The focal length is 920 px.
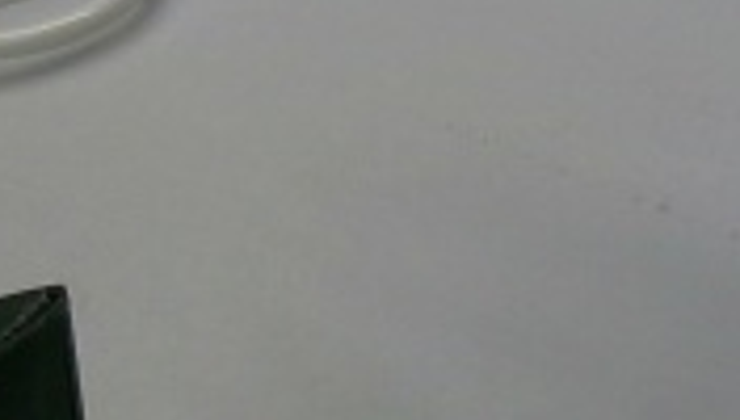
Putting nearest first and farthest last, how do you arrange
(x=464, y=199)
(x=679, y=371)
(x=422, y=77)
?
(x=679, y=371)
(x=464, y=199)
(x=422, y=77)

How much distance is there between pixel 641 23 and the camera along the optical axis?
8.91 inches

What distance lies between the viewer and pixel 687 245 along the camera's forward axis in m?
0.174

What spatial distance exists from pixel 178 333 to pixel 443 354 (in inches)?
1.99

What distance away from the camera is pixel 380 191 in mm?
196

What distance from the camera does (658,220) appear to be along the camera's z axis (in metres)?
0.180

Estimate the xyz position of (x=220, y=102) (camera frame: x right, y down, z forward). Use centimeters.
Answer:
(-3.5, -2.5, 22.3)

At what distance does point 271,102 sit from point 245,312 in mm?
63

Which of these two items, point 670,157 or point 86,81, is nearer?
point 670,157

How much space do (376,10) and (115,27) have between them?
0.070m

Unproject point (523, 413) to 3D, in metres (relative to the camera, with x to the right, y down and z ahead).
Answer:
(0.026, 0.035, 0.153)

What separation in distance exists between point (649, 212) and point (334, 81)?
0.274ft

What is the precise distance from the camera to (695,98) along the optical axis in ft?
0.672

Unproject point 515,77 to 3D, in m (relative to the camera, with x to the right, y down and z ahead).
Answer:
(0.035, -0.031, 0.217)

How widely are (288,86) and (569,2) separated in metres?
0.076

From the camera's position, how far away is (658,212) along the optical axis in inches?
7.14

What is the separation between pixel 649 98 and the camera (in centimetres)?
20.6

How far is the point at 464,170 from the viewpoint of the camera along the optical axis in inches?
7.74

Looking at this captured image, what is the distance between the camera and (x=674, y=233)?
177 mm

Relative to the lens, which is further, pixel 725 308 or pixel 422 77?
pixel 422 77

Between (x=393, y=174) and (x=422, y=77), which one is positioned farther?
(x=422, y=77)

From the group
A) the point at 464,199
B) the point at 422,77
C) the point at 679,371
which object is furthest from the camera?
the point at 422,77

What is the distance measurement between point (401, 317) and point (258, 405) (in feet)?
0.101
